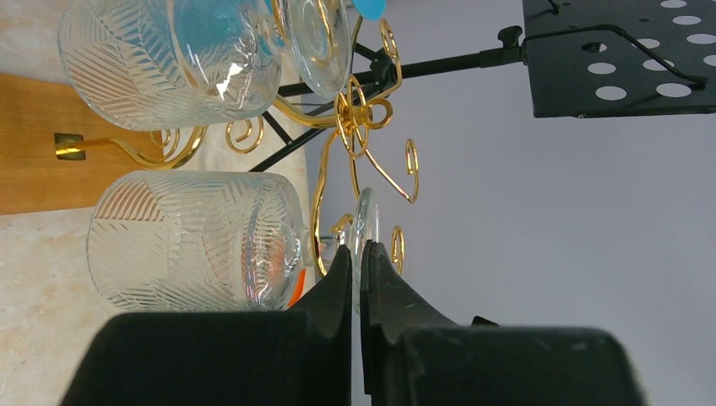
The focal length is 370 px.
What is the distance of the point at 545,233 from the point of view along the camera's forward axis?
0.716 m

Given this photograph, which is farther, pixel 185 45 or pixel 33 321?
pixel 33 321

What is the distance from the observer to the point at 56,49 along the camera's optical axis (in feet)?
1.188

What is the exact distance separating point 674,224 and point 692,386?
29.4 cm

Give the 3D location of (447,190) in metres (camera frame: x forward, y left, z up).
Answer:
(0.786, -0.179, 0.027)

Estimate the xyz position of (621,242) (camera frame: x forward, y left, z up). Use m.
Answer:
(0.667, -0.475, -0.072)

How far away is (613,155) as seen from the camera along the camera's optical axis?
66.1 cm

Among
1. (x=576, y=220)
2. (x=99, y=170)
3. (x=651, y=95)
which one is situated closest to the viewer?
(x=651, y=95)

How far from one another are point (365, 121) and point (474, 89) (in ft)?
1.913

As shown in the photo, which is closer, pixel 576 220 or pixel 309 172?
pixel 576 220

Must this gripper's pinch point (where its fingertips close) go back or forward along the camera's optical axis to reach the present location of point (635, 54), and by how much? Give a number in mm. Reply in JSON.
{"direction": "forward", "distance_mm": 185}

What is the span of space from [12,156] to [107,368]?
1.315 feet

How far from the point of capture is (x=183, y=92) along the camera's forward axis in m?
0.153

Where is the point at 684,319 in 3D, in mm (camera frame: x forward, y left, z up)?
(640, -569, -206)

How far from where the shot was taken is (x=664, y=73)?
0.305 m

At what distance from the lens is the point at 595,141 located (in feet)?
2.197

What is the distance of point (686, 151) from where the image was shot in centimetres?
61.9

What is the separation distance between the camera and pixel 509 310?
756mm

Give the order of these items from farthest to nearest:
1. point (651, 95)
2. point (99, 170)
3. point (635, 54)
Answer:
point (99, 170) → point (635, 54) → point (651, 95)

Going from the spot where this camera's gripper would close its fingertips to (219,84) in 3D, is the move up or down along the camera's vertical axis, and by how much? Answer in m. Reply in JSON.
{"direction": "up", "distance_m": 0.070}

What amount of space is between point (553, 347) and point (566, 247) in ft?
2.535

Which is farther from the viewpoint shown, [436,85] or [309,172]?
[309,172]

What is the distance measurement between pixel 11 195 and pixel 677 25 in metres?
0.638

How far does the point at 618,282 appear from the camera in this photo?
674mm

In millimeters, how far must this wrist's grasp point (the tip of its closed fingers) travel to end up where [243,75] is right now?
92

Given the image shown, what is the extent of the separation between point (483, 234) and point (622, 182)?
0.874ft

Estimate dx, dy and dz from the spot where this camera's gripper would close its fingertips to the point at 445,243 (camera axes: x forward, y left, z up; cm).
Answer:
(64.9, -17.8, -6.8)
